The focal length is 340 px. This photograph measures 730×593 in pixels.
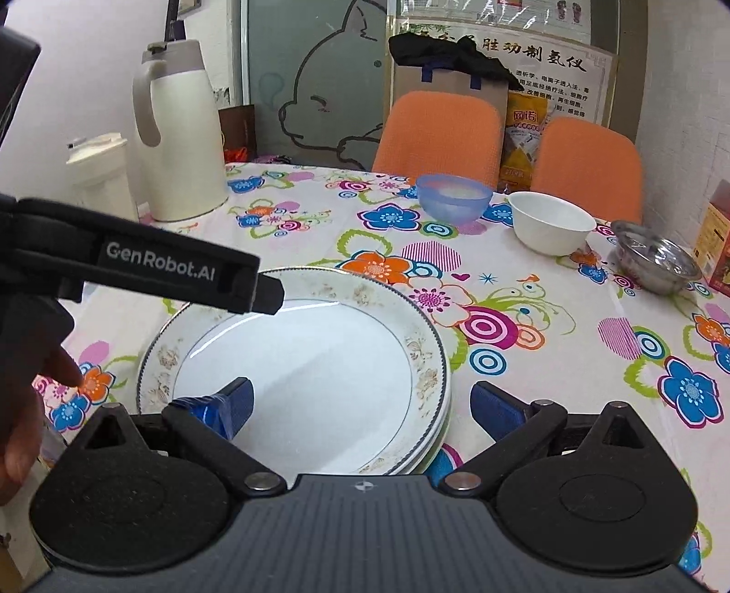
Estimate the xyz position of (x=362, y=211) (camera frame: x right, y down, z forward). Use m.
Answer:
(-0.003, -0.113, 0.445)

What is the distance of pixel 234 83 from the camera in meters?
1.522

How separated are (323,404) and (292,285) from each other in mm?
103

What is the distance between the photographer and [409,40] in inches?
40.64

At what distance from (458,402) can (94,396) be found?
0.858ft

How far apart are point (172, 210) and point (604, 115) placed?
60.22 inches

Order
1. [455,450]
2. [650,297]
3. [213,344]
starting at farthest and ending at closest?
[650,297] → [213,344] → [455,450]

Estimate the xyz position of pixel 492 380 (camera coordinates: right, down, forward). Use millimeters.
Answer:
(87, 57, 219)

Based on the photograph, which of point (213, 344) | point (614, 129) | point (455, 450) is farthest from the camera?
point (614, 129)

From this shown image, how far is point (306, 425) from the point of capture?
16.6 cm

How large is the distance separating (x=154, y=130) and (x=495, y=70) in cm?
113.0

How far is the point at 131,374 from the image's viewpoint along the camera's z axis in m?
0.210

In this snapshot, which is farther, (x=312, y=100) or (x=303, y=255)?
(x=312, y=100)

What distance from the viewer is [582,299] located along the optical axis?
0.295 metres

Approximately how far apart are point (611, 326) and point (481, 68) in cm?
110.0

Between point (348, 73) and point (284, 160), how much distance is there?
0.536 m

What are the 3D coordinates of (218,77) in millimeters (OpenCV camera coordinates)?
(-835, -1247, 1523)

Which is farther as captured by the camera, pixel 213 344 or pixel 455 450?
pixel 213 344

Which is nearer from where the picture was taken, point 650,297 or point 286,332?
point 286,332

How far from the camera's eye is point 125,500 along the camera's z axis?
0.132 ft

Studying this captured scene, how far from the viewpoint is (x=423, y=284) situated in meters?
0.311

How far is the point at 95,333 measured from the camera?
9.50 inches

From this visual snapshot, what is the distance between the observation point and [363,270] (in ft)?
1.081
